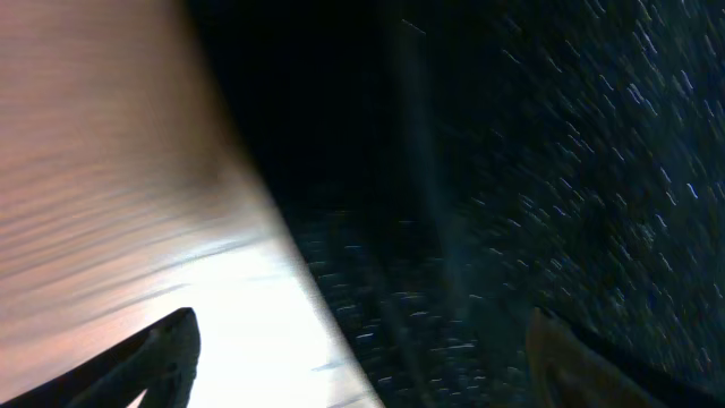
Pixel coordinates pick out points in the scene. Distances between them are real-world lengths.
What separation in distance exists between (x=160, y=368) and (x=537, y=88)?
18.1 centimetres

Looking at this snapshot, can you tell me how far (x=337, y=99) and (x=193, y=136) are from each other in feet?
0.196

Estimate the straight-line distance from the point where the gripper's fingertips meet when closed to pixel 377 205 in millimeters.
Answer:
78

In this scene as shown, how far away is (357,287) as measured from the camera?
16.9cm

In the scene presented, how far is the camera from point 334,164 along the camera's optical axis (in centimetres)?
15.8

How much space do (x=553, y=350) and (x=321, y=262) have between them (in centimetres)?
10.2

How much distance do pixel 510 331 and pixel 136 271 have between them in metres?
0.178

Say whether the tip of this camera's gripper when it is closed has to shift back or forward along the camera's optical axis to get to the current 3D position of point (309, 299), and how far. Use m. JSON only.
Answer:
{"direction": "forward", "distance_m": 0.070}

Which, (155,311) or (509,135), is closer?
(155,311)

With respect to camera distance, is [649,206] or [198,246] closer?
[198,246]

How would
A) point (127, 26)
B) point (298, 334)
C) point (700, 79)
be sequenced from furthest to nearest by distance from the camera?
point (700, 79), point (298, 334), point (127, 26)

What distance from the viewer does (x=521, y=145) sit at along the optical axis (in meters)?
0.175

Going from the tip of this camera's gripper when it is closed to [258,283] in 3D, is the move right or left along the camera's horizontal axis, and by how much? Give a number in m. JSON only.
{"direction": "left", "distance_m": 0.043}

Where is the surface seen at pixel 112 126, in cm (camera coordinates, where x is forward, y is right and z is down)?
(13.8, -9.4, -2.9)

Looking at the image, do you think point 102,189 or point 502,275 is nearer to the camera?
point 102,189

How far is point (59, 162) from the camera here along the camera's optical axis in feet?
0.448

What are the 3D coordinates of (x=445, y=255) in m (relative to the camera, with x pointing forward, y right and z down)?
(0.175, 0.041, 0.025)

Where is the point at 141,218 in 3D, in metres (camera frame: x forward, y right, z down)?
(0.145, -0.087, 0.006)

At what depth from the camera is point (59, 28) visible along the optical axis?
13.0cm

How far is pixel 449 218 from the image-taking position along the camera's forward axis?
17.3cm

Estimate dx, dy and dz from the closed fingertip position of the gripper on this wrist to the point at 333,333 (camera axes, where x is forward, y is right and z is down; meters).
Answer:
(0.075, -0.012, 0.026)

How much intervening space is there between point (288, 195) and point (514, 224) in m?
0.110

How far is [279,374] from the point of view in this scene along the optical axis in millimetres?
167

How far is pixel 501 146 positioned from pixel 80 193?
0.178 metres

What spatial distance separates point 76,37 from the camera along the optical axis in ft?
0.432

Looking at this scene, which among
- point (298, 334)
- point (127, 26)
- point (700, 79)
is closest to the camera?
point (127, 26)

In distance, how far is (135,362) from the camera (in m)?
0.070
